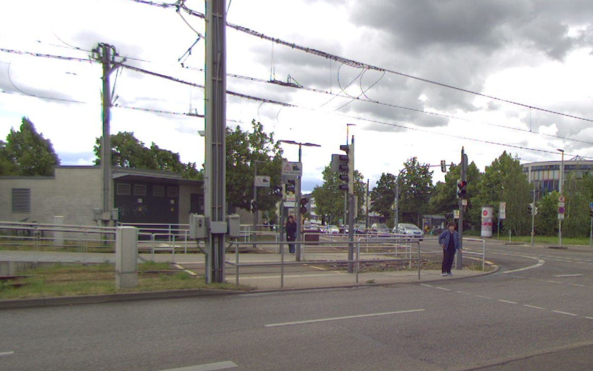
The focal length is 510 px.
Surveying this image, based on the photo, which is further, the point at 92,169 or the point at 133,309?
the point at 92,169

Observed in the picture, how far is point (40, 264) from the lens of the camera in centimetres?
1502

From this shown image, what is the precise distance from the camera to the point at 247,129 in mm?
33153

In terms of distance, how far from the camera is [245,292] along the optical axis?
34.1 feet

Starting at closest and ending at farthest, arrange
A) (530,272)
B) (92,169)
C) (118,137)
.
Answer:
(530,272)
(92,169)
(118,137)

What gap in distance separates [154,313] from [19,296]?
8.64ft

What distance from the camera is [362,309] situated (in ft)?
26.8

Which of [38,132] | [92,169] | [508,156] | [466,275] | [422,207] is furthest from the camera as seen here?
[422,207]

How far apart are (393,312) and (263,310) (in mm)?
2113

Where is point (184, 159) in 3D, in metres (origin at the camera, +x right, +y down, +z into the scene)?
(-15.25, -3.35, 74.75)

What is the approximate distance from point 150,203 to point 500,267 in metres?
21.6

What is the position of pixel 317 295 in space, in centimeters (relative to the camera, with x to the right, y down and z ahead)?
(42, 207, 987)

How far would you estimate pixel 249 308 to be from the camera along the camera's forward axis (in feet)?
27.9

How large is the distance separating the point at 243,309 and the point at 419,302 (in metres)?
3.13

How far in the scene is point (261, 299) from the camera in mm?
9410

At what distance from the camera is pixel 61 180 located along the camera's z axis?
29.8m

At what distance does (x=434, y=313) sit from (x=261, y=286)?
422 centimetres

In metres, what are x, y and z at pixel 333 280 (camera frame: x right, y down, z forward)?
(0.89, 2.14, 11.83)

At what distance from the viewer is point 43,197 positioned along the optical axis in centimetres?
3039

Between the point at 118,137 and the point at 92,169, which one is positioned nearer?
the point at 92,169

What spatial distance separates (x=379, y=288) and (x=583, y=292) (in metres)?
4.47

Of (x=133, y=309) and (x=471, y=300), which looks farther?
(x=471, y=300)

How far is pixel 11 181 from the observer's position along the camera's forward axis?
103 ft
